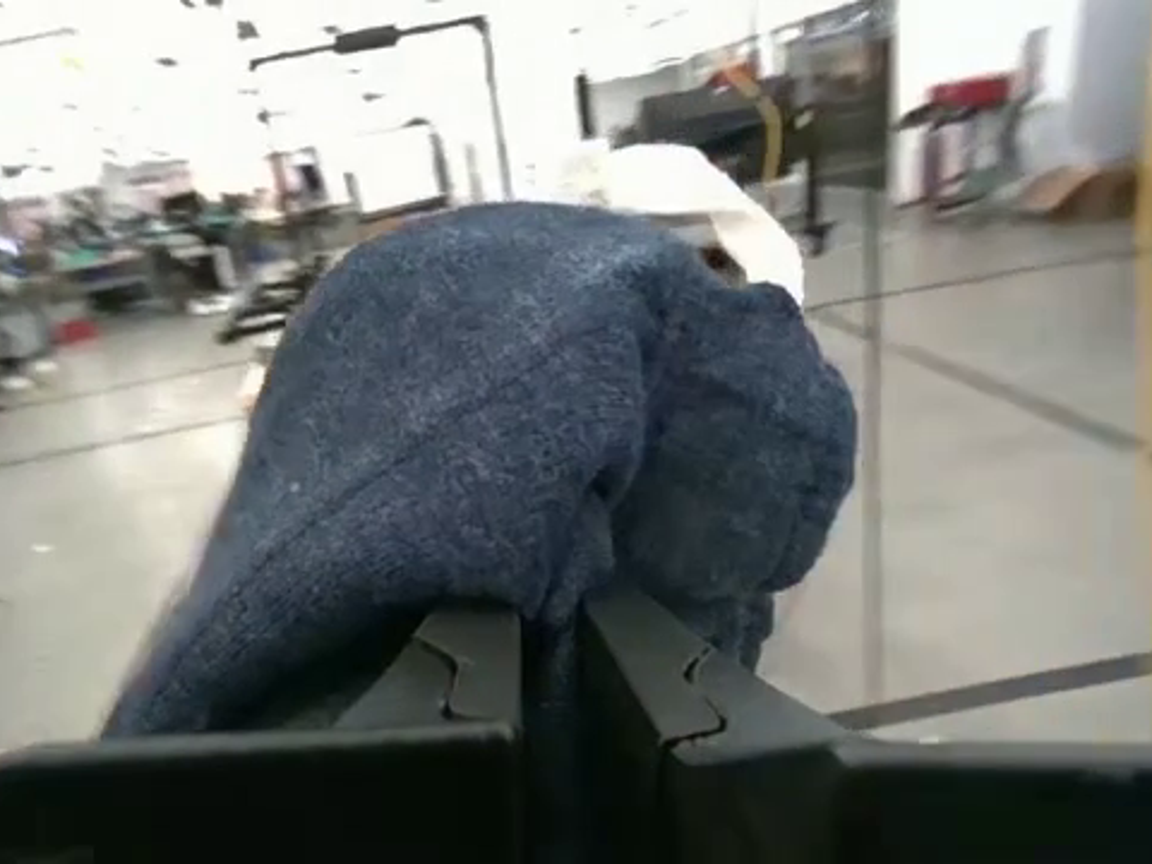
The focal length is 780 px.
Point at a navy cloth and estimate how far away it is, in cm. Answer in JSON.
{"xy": [550, 421], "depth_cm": 9.0}
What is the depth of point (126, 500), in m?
4.216
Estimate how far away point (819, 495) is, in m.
0.107
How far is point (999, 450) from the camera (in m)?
3.197
